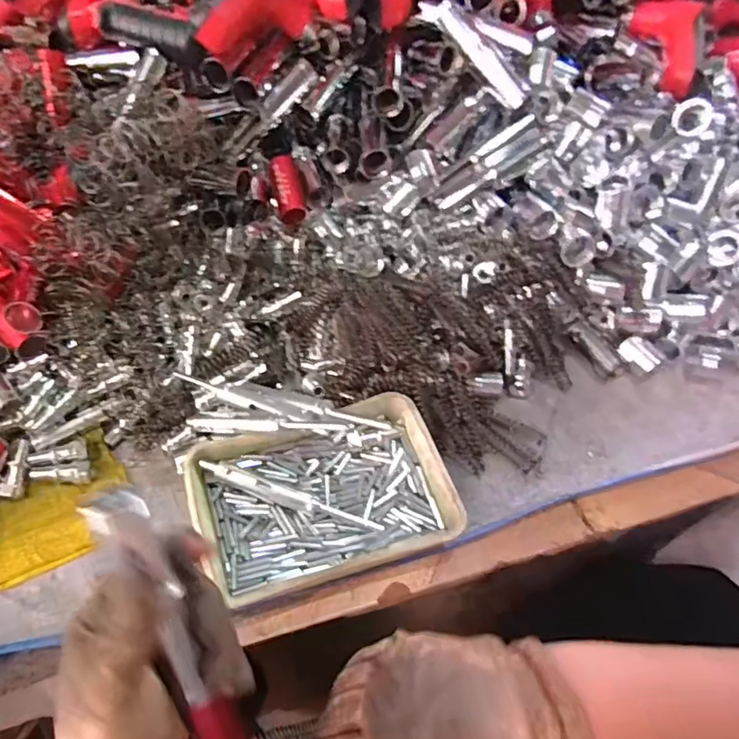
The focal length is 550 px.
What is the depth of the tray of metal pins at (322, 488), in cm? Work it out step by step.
Edges: (197, 531), (442, 458)
Actual span: about 21.0 cm
Span in the image = sqrt((442 - 197)^2 + (531 - 458)^2) = 256 px
Depth = focal length * actual span / span in the image = 550 * 21.0 / 256 = 45.1 cm
